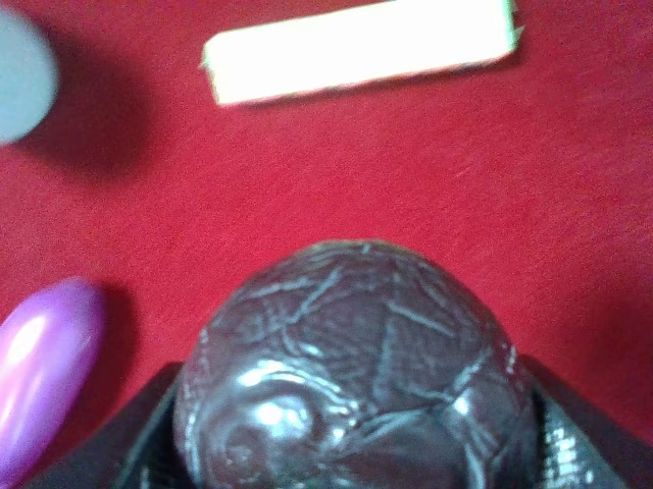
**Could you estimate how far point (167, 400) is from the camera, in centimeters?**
9.2 centimeters

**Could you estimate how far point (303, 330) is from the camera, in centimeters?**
8.4 centimeters

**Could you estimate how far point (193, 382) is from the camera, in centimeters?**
9.0 centimeters

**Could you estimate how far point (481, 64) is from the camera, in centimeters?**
27.2 centimeters

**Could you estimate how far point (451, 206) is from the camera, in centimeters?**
28.8 centimeters

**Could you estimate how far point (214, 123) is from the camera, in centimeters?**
29.7 centimeters

